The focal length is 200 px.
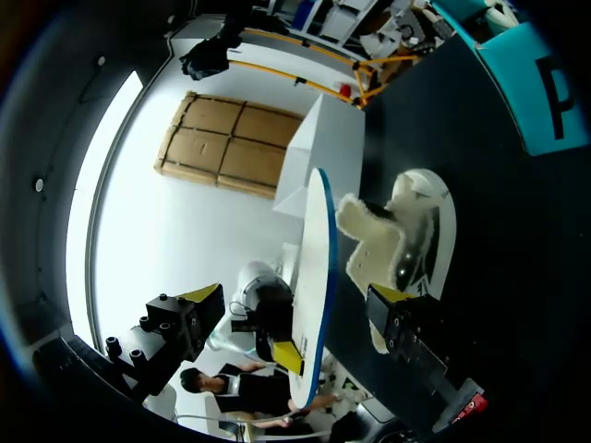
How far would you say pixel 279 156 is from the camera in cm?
149.5

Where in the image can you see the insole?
(313, 269)

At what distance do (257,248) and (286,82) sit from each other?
65.89 inches

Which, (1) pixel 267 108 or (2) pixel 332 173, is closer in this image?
(2) pixel 332 173

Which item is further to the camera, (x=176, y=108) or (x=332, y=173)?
(x=176, y=108)

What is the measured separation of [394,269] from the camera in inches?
6.75

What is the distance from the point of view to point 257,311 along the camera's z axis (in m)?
0.241

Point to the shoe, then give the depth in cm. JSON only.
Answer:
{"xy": [406, 241], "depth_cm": 18.0}

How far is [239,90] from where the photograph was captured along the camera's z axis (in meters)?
1.548

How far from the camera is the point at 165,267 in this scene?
4.315ft

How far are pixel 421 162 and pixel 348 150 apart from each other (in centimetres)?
21.4

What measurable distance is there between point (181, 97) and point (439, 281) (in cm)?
218.9

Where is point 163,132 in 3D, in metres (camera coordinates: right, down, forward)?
(-1.210, -0.789, 1.341)

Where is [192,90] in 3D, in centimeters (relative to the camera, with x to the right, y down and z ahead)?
(-104.1, -127.7, 142.4)

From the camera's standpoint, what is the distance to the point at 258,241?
1.549m

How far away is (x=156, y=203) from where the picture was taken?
4.335ft

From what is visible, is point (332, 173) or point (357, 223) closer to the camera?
point (357, 223)

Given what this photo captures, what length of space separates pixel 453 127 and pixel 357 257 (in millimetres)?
253

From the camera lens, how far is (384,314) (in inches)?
3.28
